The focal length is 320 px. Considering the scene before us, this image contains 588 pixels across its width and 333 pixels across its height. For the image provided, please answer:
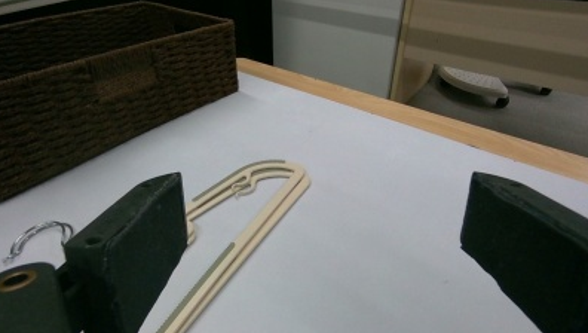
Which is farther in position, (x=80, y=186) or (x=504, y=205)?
(x=80, y=186)

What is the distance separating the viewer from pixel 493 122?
5.214 ft

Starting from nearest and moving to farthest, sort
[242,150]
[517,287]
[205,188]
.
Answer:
[517,287] < [205,188] < [242,150]

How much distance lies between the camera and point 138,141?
452mm

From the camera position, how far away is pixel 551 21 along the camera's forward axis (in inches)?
43.35

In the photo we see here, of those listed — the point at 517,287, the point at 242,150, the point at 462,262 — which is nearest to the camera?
the point at 517,287

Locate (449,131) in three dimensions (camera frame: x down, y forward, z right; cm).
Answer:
(-5.2, 48.2, 23.3)

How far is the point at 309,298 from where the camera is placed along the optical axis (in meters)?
0.265

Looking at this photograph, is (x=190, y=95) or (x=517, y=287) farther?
(x=190, y=95)

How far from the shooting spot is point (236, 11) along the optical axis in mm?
1333

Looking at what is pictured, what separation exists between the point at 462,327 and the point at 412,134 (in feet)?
0.886

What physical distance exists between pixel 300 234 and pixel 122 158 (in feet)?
0.876

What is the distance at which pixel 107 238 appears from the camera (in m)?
0.062

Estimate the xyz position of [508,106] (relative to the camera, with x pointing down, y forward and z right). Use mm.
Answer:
(-322, 1715, 1151)

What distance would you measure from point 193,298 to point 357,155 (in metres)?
0.256

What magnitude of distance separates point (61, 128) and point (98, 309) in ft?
1.306

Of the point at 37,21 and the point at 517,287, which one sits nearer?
the point at 517,287

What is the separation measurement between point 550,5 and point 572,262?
1417 mm

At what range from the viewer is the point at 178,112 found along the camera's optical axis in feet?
1.621

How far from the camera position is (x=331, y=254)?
0.298 meters

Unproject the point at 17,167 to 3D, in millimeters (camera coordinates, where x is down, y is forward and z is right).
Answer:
(1, 356, -309)

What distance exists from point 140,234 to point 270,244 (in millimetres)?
245

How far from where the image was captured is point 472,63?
1.324m
